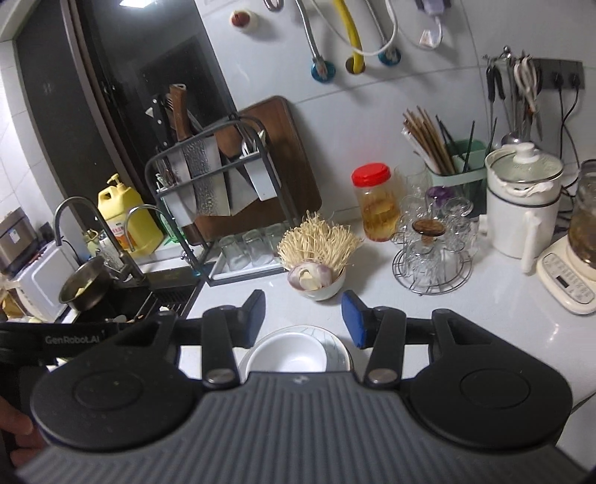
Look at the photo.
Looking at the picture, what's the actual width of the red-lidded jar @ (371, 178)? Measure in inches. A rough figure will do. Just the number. 3
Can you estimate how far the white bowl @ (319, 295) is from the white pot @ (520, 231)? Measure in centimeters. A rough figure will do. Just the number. 41
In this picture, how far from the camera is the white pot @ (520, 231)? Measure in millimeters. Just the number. 396
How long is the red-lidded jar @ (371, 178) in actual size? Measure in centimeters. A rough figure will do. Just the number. 19
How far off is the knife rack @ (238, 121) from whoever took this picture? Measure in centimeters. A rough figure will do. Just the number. 50
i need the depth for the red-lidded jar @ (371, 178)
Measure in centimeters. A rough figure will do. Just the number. 59
